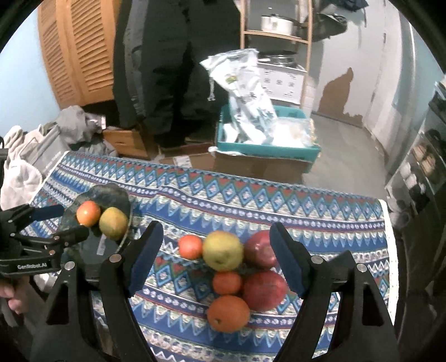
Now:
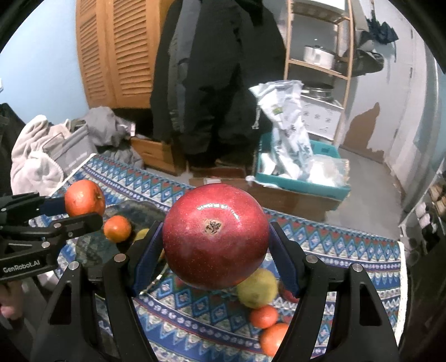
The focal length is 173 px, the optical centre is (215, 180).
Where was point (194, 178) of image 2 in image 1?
[164, 159]
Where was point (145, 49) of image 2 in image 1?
[103, 44]
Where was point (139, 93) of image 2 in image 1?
[103, 87]
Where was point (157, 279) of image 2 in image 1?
hidden
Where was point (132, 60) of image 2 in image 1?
[93, 57]
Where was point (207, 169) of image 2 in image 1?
[177, 148]
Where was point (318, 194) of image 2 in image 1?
[285, 157]
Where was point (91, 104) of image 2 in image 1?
[62, 105]
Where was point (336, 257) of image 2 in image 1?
[305, 218]
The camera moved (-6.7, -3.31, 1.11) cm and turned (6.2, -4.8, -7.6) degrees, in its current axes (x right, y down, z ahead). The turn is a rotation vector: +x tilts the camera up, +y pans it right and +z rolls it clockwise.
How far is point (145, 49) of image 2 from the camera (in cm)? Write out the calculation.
In image 1: (103, 44)
Lens distortion: too large to triangulate
Depth by eye ≈ 55.9 cm
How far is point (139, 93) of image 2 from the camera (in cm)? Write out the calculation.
In image 1: (103, 87)
Lens distortion: too large to triangulate
Depth by eye ≈ 73.3 cm
